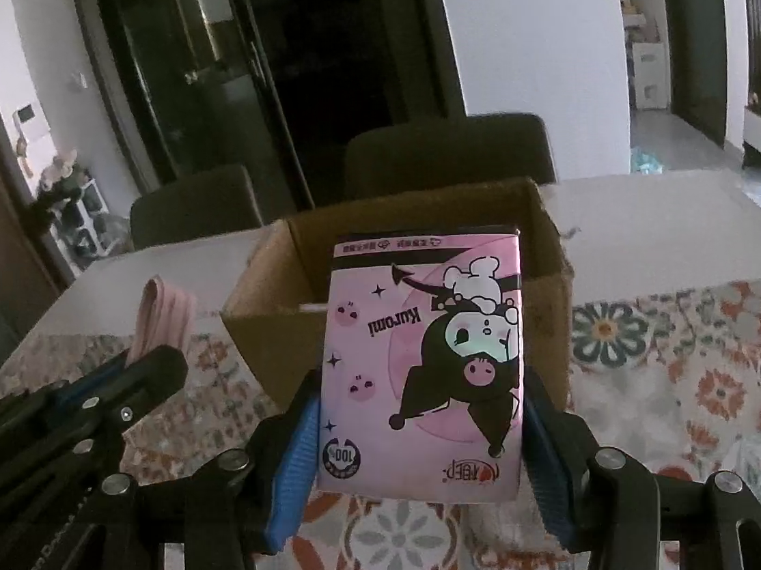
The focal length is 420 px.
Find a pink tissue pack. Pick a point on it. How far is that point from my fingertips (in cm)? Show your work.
Where the fingertips would meet: pixel (422, 383), depth ≈ 12.9 cm
Pink tissue pack: pixel (422, 368), depth ≈ 10.0 cm
Forward = object depth - fingertip depth = 10.0 - 12.9 = -2.9 cm
Right of the fingertips ≈ 0.0 cm
Down from the fingertips ≈ -1.2 cm
Distance = √(forward² + right² + down²) = √((-2.9)² + 0.0² + (-1.2)²) = 3.1 cm
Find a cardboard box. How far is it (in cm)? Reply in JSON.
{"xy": [278, 338], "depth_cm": 26.9}
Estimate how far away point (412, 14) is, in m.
1.349
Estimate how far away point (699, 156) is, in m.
2.233
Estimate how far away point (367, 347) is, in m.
0.105
